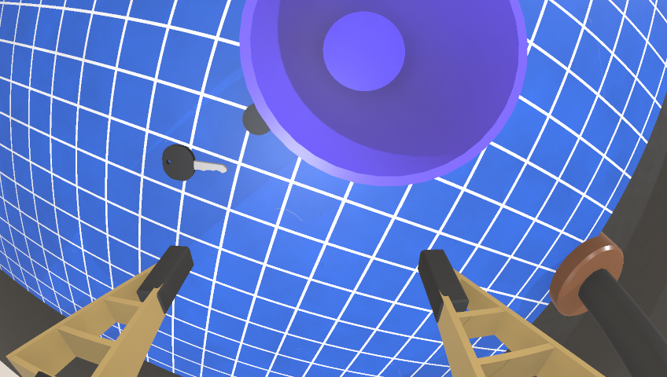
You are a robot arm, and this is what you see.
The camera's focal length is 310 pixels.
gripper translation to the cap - 0.04 m left / 0.03 m up / 0.10 m forward.
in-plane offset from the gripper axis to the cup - 0.04 m right / 0.05 m up.
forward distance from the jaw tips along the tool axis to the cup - 0.11 m.
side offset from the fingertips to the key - 0.10 m left.
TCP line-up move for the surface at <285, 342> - 0.04 m left / 0.19 m down.
